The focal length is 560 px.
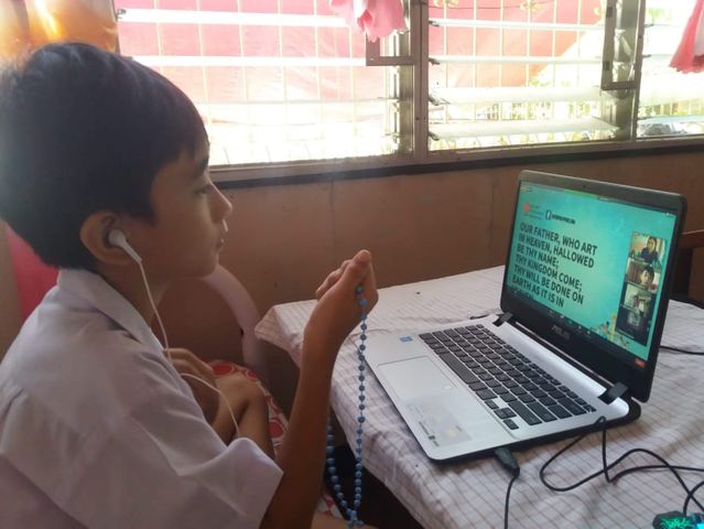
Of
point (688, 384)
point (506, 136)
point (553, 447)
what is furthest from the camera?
point (506, 136)

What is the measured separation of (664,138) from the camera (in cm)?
207

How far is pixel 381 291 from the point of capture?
4.52 feet

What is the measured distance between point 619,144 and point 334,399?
158cm

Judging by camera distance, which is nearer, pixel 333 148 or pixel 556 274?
pixel 556 274

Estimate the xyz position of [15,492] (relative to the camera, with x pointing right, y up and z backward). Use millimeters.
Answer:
(-340, -230, -568)

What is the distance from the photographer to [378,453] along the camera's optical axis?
29.5 inches

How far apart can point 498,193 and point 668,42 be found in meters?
0.92

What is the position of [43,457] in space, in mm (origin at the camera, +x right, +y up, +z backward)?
(-304, -190, -552)

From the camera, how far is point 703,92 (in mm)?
2207

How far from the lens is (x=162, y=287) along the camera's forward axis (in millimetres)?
744

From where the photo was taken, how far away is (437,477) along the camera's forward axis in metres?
0.67

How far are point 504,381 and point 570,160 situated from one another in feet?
4.23

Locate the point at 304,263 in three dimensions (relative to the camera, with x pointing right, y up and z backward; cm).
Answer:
(-14, 0, -165)

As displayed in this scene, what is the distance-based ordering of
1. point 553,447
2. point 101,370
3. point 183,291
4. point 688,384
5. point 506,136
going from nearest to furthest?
point 101,370
point 553,447
point 688,384
point 183,291
point 506,136

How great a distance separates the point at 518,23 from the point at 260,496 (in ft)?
5.55

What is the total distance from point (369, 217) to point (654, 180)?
3.77 feet

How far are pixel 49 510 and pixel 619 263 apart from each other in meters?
0.77

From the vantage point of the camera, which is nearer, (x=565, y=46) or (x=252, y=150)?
(x=252, y=150)

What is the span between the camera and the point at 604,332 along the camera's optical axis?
2.71 feet

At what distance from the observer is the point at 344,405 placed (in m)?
0.86

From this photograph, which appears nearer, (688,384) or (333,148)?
(688,384)

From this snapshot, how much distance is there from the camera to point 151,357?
620 mm
